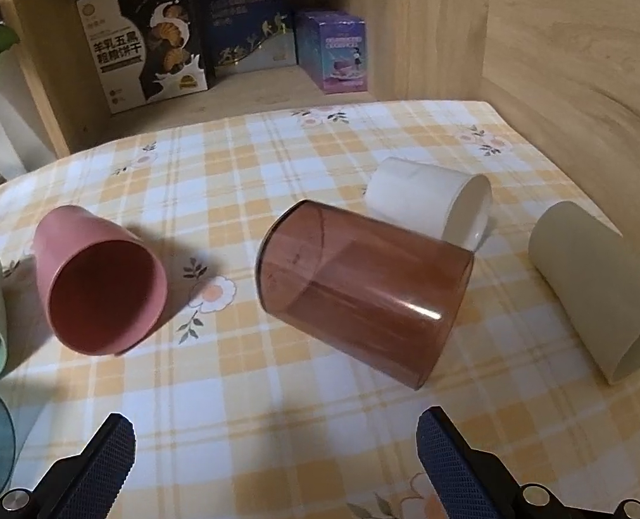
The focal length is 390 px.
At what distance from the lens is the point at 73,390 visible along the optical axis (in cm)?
18.4

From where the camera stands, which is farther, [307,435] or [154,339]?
[154,339]

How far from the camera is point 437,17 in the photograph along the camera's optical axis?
15.73 inches

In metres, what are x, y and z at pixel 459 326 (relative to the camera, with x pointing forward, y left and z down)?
(0.217, -0.082, 0.037)

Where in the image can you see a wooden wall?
(627,55)

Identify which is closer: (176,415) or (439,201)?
(176,415)

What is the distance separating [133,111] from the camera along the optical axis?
565 millimetres

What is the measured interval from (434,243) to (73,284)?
217 millimetres

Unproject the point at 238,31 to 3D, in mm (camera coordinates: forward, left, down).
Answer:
(602, 128, -412)

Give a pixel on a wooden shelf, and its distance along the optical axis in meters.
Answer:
(219, 90), 0.589 meters

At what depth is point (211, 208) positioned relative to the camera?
304 mm

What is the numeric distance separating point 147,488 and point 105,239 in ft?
0.407

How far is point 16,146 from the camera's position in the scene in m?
0.385

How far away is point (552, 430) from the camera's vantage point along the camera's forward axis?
166mm

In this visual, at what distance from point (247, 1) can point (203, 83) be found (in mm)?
174

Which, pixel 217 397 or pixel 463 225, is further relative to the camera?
pixel 463 225

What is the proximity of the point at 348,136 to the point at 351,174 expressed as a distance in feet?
0.257

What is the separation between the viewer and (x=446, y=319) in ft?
0.517

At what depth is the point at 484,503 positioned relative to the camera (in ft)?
0.219
